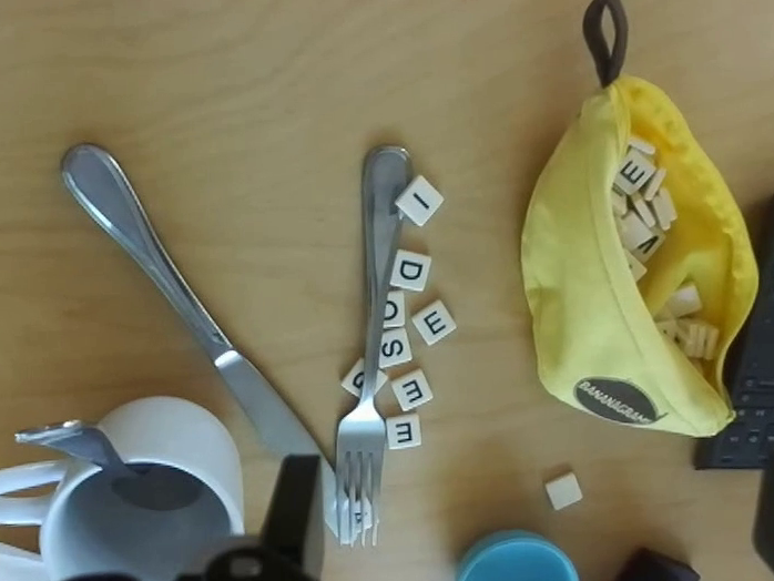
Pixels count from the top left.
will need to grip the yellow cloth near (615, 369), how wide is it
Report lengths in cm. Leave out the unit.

12.2

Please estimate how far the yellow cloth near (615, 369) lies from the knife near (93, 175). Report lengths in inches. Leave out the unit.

10.7

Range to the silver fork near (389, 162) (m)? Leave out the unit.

0.400

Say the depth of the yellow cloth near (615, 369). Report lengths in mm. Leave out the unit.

417

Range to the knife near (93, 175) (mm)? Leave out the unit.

379

